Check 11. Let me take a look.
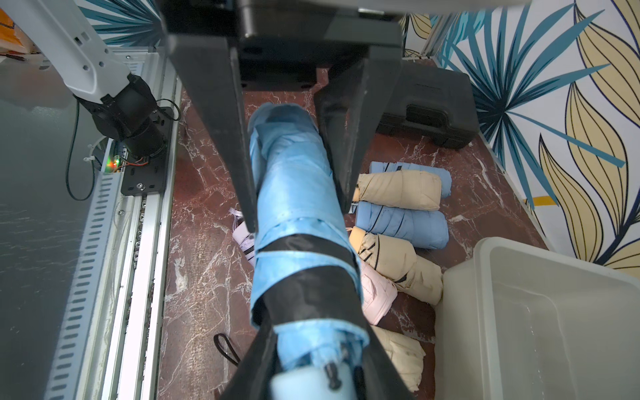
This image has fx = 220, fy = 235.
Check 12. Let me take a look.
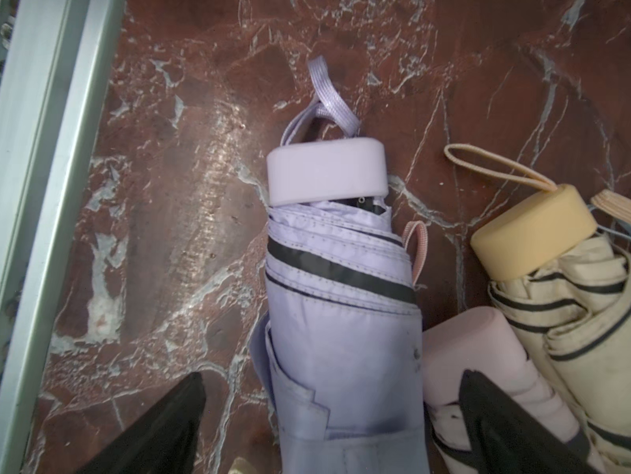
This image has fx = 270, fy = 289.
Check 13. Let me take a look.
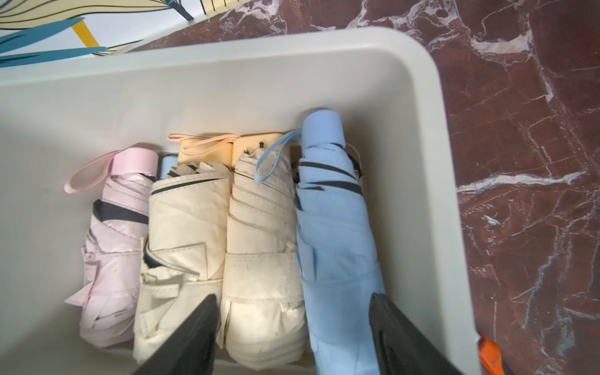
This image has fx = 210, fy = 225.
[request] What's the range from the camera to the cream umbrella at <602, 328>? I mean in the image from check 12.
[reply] I'd estimate 10.6 cm.
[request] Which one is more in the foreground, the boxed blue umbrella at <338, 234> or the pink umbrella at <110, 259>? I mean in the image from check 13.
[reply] The boxed blue umbrella is closer.
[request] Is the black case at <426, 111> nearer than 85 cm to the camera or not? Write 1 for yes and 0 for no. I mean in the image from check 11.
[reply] 1
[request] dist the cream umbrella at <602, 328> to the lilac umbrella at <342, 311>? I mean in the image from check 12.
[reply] Around 11.4 cm.
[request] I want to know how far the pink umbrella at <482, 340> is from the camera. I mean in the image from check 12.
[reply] It's about 11.2 cm away.
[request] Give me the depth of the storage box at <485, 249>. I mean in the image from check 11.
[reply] 27.7 cm or so.
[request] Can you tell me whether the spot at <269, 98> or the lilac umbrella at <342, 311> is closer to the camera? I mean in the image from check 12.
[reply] The lilac umbrella at <342, 311>, it seems.
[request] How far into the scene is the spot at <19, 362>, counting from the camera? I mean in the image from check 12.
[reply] That's 14.7 cm.
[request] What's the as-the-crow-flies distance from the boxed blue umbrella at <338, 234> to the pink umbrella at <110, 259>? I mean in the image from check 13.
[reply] I get 18.8 cm.
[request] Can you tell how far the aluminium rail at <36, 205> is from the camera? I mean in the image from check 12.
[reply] About 14.5 cm.
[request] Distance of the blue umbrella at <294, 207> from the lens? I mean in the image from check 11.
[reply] The depth is 8.8 cm.
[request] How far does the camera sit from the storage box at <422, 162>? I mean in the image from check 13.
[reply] Roughly 9.2 cm from the viewpoint.
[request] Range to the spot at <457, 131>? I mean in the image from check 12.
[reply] Maybe 14.6 cm.
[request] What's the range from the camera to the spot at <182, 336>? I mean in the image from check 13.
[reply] Somewhere near 7.0 cm.
